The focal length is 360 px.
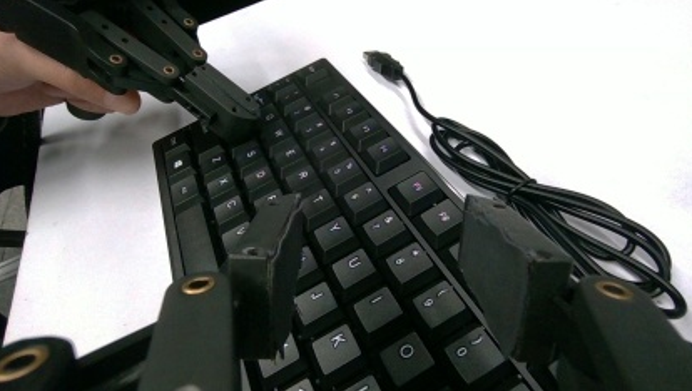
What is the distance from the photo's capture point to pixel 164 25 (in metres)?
0.193

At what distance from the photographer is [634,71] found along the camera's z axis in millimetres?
207

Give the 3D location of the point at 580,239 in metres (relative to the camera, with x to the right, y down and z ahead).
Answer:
(0.094, 0.018, 0.144)

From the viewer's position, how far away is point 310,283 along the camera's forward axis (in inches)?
5.61

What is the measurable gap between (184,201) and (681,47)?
0.295 metres

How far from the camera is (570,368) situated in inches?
2.47

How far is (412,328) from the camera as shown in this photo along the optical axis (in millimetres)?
126

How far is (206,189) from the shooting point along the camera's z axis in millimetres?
196

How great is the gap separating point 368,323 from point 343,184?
0.066 meters

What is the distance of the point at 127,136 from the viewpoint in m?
0.269

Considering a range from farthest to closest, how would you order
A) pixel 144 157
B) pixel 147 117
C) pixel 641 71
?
1. pixel 147 117
2. pixel 144 157
3. pixel 641 71

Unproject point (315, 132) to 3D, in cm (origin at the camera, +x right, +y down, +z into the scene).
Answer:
(-1.7, -3.4, 19.7)

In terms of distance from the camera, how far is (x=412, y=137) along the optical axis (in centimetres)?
21.0

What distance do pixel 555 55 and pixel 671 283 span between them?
155mm

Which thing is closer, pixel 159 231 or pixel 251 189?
pixel 251 189

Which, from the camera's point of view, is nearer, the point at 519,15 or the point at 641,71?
the point at 641,71

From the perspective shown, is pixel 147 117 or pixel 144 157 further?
pixel 147 117

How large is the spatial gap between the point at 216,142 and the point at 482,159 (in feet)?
0.489

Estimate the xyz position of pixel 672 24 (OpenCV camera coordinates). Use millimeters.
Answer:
(204, -107, 226)

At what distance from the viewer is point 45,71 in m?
0.186

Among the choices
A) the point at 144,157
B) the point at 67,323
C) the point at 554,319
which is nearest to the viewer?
the point at 554,319

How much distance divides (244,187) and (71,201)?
0.136 meters

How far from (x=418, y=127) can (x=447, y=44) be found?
9.1 centimetres
